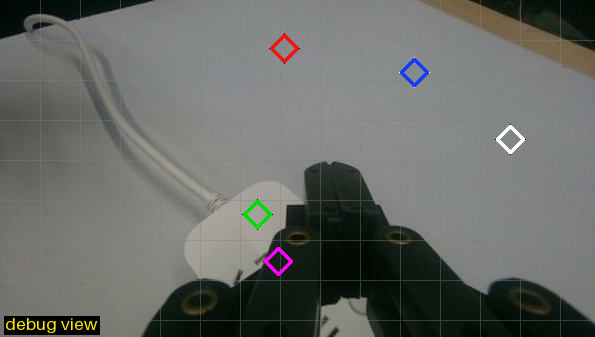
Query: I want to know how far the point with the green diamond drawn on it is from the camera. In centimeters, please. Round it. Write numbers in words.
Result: seventeen centimetres
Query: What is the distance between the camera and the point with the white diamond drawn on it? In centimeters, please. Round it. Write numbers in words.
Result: twenty-four centimetres
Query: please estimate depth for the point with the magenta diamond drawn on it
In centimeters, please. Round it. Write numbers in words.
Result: six centimetres
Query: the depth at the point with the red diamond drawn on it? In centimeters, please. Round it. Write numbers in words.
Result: thirty-three centimetres
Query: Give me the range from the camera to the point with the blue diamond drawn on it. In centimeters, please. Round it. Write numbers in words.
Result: thirty centimetres
